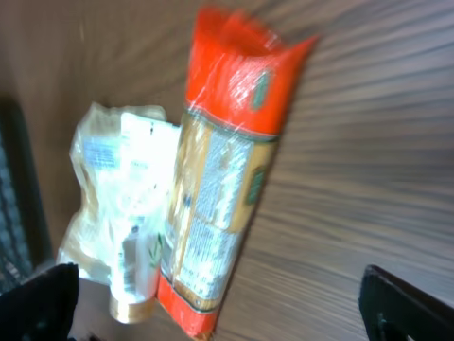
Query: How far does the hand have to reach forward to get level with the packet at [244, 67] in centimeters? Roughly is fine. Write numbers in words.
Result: thirteen centimetres
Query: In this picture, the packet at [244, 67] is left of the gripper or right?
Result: right
